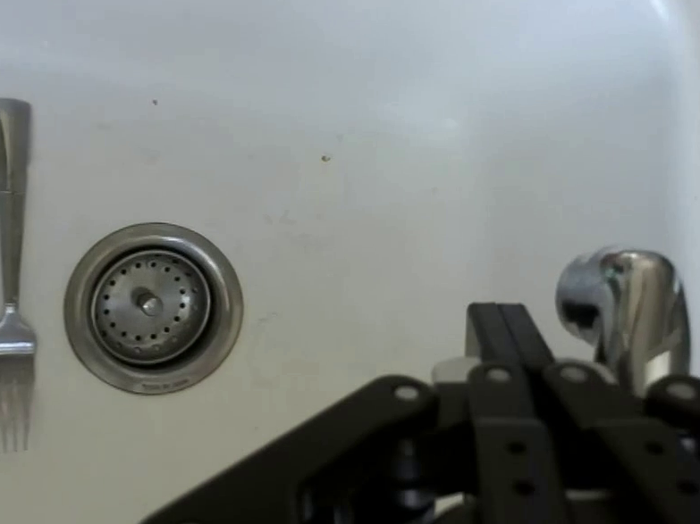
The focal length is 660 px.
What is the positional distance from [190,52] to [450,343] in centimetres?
29.5

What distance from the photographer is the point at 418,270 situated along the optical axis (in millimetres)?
528

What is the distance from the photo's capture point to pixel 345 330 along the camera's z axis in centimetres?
49.8

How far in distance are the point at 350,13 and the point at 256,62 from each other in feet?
0.240

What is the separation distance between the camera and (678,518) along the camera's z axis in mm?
80

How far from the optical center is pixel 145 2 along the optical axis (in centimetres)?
41.7

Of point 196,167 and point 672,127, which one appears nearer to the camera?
point 672,127

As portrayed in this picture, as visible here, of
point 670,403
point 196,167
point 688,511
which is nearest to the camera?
point 688,511

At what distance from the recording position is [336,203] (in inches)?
19.70

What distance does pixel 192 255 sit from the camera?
18.04 inches

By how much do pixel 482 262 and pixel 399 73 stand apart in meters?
0.165

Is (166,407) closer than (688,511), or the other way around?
(688,511)

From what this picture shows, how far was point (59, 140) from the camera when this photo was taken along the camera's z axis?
41.7 centimetres

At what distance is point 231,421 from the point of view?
455 mm

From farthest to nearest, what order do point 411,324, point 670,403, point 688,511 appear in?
point 411,324 → point 670,403 → point 688,511

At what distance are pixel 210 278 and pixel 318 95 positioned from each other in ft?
0.512

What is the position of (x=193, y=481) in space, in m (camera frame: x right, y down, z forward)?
(-0.104, 0.147, 0.439)

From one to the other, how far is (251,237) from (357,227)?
0.275 feet

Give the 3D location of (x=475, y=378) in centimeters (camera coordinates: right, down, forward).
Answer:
(2.5, 2.3, 12.7)

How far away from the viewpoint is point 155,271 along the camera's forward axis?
450 mm

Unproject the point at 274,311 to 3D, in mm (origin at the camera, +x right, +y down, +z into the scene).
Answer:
(-54, 36, 476)

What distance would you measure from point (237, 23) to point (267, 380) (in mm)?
245
